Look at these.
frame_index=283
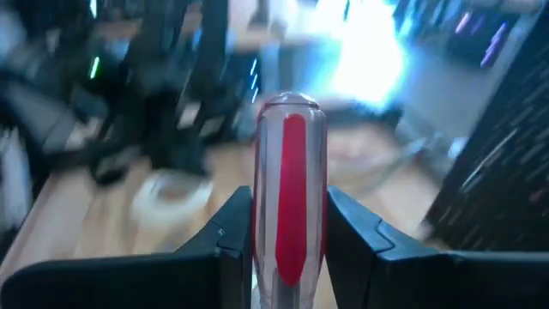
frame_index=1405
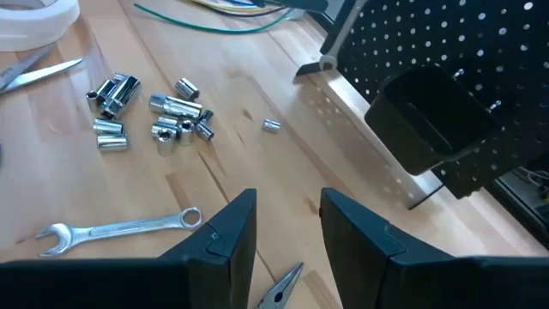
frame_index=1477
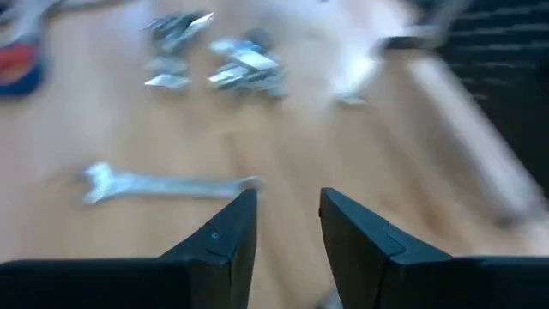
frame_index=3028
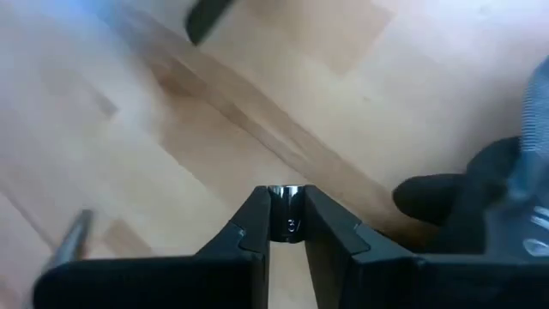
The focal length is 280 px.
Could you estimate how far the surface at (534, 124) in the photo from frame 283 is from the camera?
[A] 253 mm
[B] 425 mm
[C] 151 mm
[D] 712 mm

[A]

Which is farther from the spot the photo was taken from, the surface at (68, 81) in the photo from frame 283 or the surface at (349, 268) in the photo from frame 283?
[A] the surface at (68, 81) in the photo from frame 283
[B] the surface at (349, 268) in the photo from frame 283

[A]

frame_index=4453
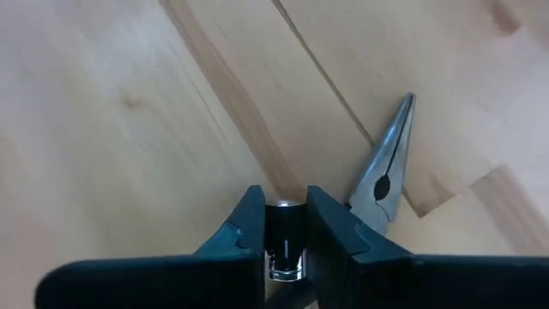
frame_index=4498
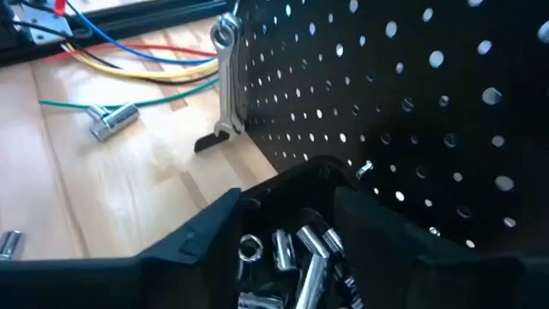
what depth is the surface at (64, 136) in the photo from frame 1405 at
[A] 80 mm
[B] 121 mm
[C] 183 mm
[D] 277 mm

[D]

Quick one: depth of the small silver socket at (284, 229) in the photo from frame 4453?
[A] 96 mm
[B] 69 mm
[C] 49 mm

[A]

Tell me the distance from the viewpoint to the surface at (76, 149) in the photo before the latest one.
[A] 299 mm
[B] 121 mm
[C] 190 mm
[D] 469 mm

[B]

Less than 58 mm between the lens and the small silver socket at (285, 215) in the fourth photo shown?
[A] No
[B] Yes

[A]

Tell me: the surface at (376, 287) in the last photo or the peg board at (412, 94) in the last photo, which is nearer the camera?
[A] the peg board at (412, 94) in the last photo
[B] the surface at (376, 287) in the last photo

[B]

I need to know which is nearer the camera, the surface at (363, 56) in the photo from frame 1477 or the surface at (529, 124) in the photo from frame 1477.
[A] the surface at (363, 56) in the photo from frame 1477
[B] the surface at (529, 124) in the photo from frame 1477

[B]

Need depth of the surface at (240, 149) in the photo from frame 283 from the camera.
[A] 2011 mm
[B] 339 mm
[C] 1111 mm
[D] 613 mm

[D]

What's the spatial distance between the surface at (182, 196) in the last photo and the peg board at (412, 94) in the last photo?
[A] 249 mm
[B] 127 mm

[A]

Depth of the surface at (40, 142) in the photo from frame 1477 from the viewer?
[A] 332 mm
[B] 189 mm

[B]

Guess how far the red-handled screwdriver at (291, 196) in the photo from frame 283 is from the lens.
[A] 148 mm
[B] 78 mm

[B]

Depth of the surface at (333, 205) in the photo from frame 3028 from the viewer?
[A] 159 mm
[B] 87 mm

[B]

